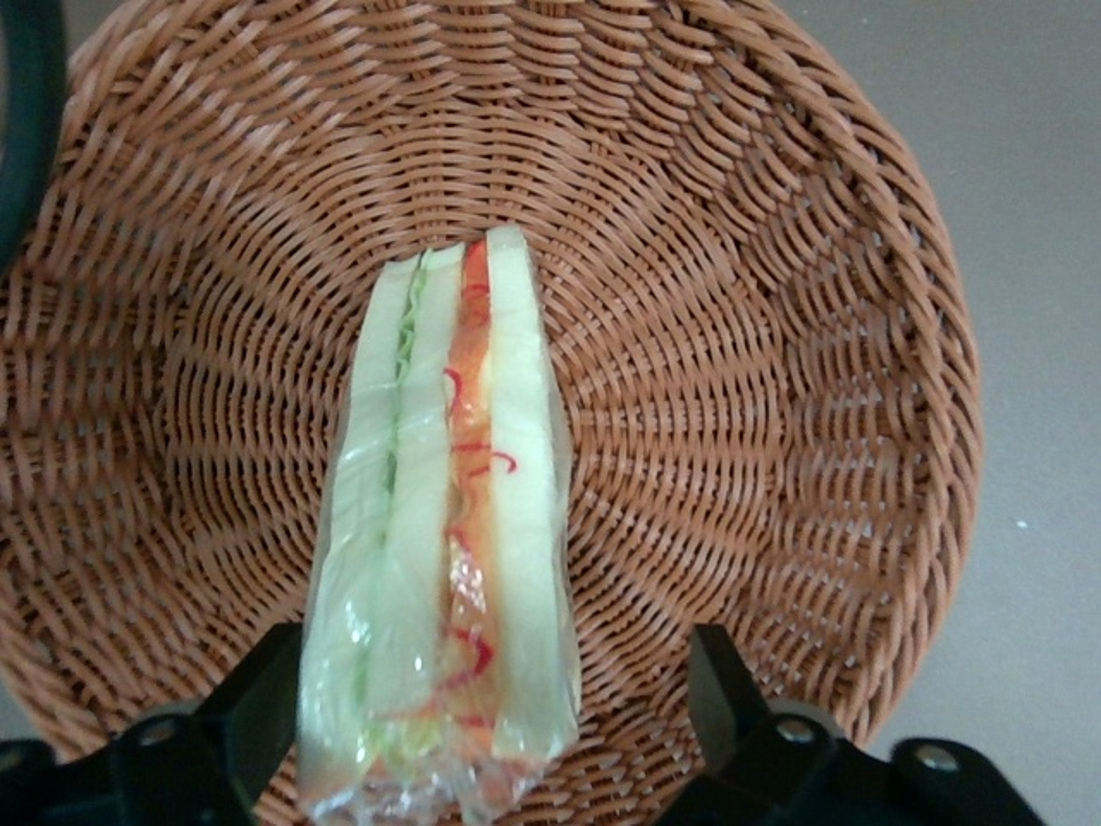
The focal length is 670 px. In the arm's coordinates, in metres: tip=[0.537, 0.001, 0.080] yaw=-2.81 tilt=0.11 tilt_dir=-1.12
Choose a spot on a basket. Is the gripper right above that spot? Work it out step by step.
Basket: pixel (759, 322)
Spot straight below the gripper: (505, 635)
Error right in the image ≈ 0.080 m
Error up in the image ≈ 0.080 m
Image right, in the arm's axes = (cos(yaw), sin(yaw)) = (cos(-2.81), sin(-2.81)) = (-0.946, -0.326)
Image up, in the arm's axes = (-sin(yaw), cos(yaw)) = (0.326, -0.946)
Move = error right · image right + error up · image up = 0.080 · (-0.946, -0.326) + 0.080 · (0.326, -0.946) = (-0.050, -0.102) m
Goal = tip + move = (0.537, 0.001) + (-0.050, -0.102) = (0.487, -0.101) m
Length of the move = √((-0.050)² + (-0.102)²) = 0.114 m
Lined up (within 0.02 m)? 0.114 ≥ 0.02, so no
